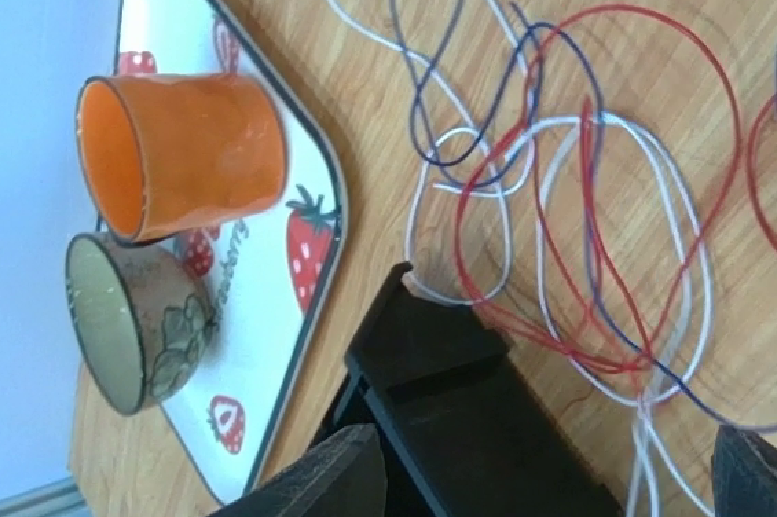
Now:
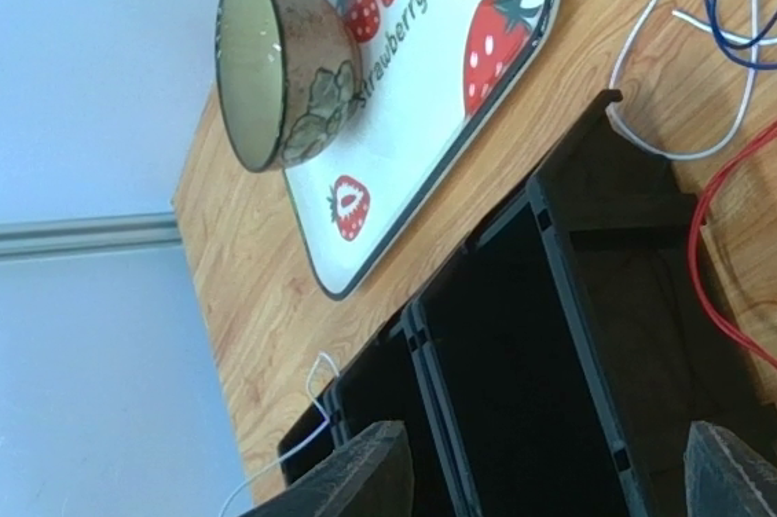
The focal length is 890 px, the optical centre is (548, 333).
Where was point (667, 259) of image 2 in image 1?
[488, 387]
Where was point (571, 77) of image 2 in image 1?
[377, 260]
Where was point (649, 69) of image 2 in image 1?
[433, 237]
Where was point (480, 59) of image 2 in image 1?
[302, 264]
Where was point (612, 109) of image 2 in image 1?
[410, 277]
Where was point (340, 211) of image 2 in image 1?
[221, 429]
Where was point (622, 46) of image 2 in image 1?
[407, 224]
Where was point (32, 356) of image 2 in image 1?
out of view
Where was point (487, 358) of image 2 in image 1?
out of view
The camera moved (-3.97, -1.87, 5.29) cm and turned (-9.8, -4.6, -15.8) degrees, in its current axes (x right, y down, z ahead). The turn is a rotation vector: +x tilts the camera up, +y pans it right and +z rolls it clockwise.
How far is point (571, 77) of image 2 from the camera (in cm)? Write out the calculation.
Match in image 1: (377, 260)
Lens distortion: small
Corrected for the turn = (377, 260) rotated by (9.8, 4.6, 15.8) degrees = (493, 71)
Shift in x = 493 - 571 = -78 px
Pixels from centre = 493 - 548 = -55 px
Depth = (focal length * move right - pixels from centre * move ahead) / shift = (890 * (-3.97) - (-55) * 5.29) / (-78) = (-3533.3 - (-290.95)) / (-78) = -3242.35 / (-78) = 41.6 cm
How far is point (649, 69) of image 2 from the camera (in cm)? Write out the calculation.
Match in image 1: (433, 237)
Lens distortion: small
Corrected for the turn = (433, 237) rotated by (9.8, 4.6, 15.8) degrees = (554, 62)
Shift in x = 554 - 649 = -95 px
Pixels from centre = 554 - 548 = 6 px
Depth = (focal length * move right - pixels from centre * move ahead) / shift = (890 * (-3.97) - 6 * 5.29) / (-95) = (-3533.3 - 31.74) / (-95) = -3565.04 / (-95) = 37.5 cm
